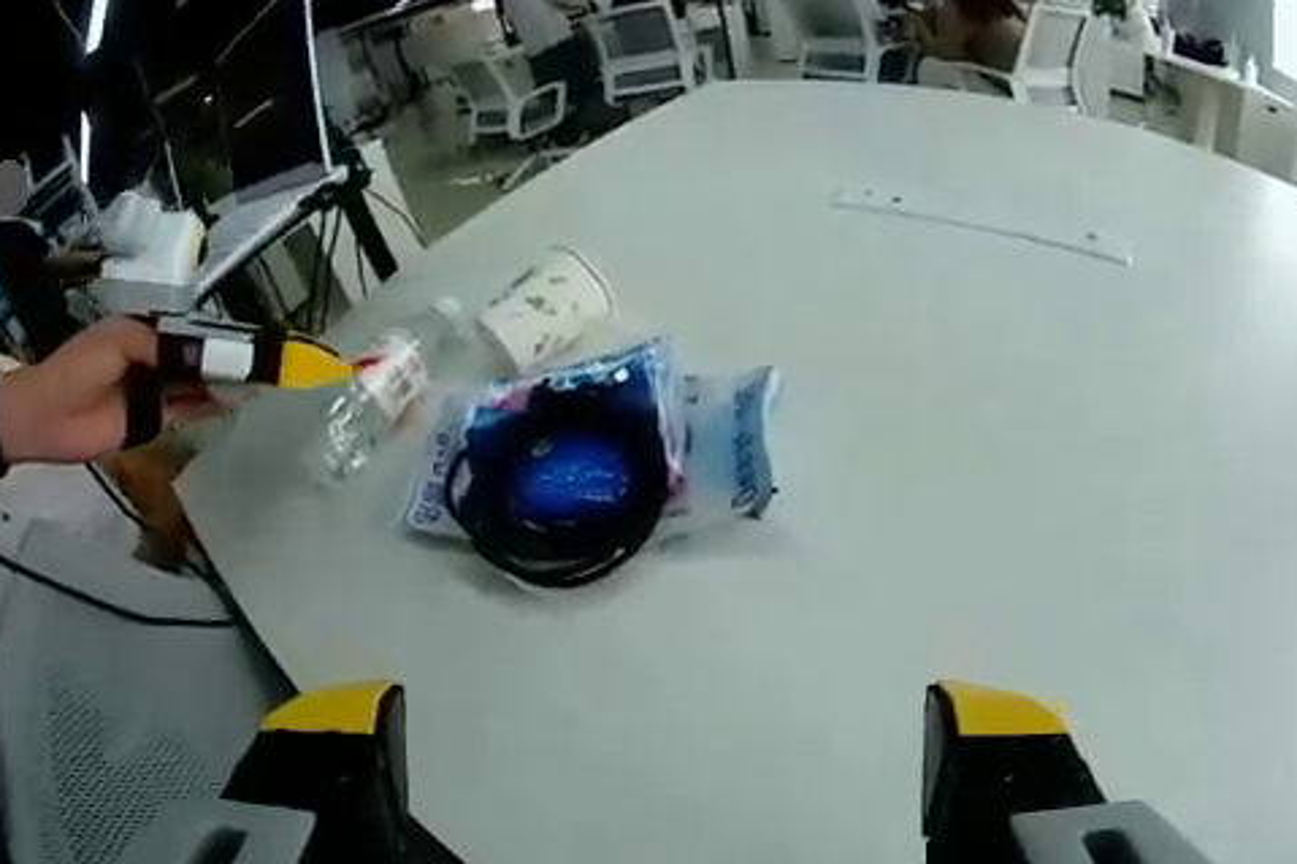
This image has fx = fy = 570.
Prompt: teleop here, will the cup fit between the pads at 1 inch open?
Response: no

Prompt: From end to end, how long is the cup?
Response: 3.3 inches

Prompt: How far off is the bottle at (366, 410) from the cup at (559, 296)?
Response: 6.0 inches

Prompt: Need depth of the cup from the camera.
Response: 14.5 inches

